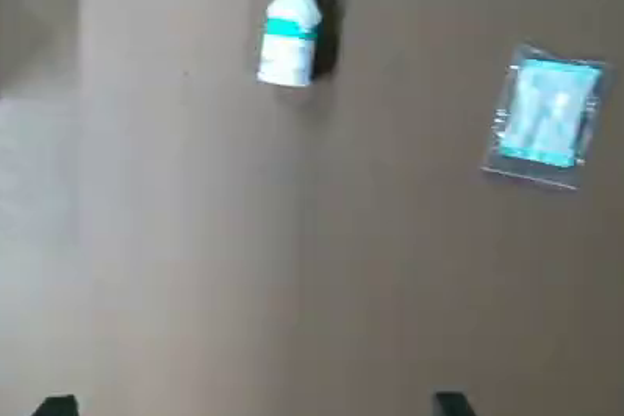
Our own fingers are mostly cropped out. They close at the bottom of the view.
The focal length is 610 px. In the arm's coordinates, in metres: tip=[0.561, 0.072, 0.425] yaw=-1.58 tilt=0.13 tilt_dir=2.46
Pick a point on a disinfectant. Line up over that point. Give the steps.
Disinfectant: pixel (294, 13)
Spot straight below the gripper: (323, 147)
Offset right in the picture: about -0.021 m
Offset up in the picture: about 0.119 m
Picture right, in the arm's axes = (cos(yaw), sin(yaw)) = (cos(-1.58), sin(-1.58)) = (-0.009, -1.000)
Picture up, in the arm's axes = (-sin(yaw), cos(yaw)) = (1.000, -0.009)
Move = offset right * picture right + offset up * picture up = -0.021 * (-0.009, -1.000) + 0.119 * (1.000, -0.009) = (0.119, 0.020) m
New position = tip + move = (0.561, 0.072) + (0.119, 0.020) = (0.680, 0.092) m
Distance to move = sqrt(0.119^2 + 0.020^2) = 0.121 m
Lined up before the move (within 0.02 m)? 0.121 >= 0.02, so no
